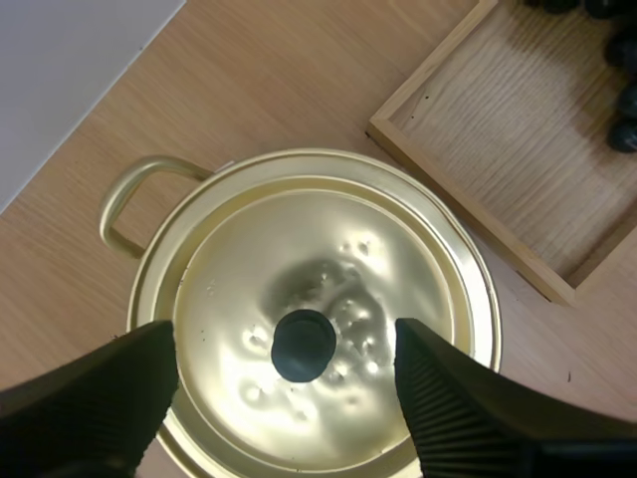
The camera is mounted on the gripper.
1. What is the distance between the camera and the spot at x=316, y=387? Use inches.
6.9 in
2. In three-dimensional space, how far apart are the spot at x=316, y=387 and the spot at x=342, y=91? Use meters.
0.181 m
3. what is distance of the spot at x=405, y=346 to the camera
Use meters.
0.108 m
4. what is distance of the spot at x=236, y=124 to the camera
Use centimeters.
25.6 cm
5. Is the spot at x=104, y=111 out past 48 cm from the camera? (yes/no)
No
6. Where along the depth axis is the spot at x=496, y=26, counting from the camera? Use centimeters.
23.7 cm
